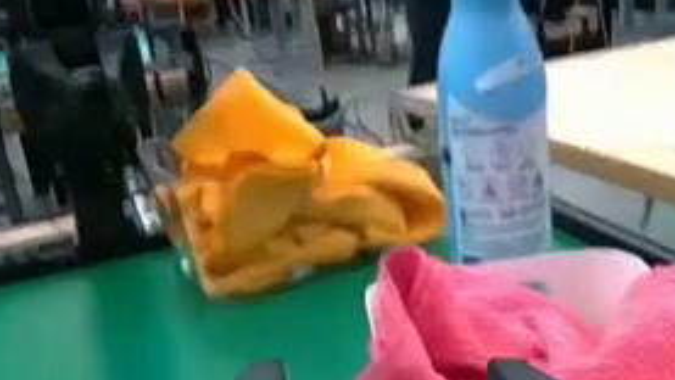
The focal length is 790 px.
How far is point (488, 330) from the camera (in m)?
0.341
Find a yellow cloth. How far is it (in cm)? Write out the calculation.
Position in the image: (288, 200)
Edges: (269, 92), (322, 265)
Size in the image = √((322 - 269)² + (265 - 92)²) = 181 px
Actual size ≈ 14.2 cm
Depth = focal length × actual size / size in the image = 790 × 14.2 / 181 = 62.0 cm
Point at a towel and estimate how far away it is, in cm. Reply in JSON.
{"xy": [666, 364], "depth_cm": 27.3}
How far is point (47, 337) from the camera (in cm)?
61.5
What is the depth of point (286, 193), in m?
0.599
